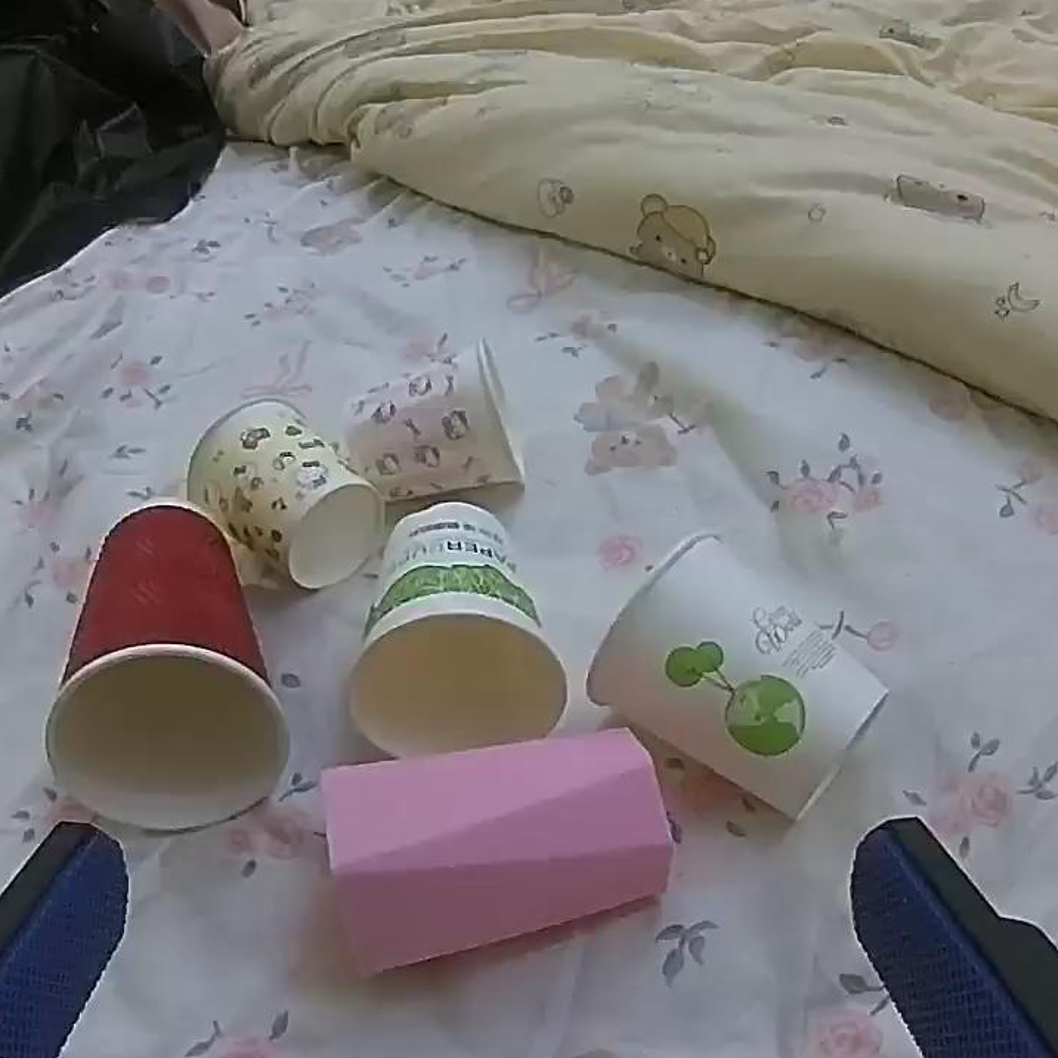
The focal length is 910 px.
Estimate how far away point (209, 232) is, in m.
0.70
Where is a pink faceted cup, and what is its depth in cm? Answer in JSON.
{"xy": [497, 848], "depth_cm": 25.3}
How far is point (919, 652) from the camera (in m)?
0.31
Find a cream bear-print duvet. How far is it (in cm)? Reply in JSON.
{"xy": [1043, 154], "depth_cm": 43.9}
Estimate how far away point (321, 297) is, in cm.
58.5
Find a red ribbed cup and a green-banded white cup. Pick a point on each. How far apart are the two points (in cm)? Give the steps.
Red ribbed cup: at (164, 671), depth ≈ 28.7 cm
Green-banded white cup: at (460, 642), depth ≈ 28.8 cm
Offset in the image plane ≈ 9.9 cm
Depth offset = 28.8 - 28.7 = 0.1 cm
Total distance = √(offset in the image plane² + depth offset²) = √(9.9² + 0.1²) = 9.9 cm
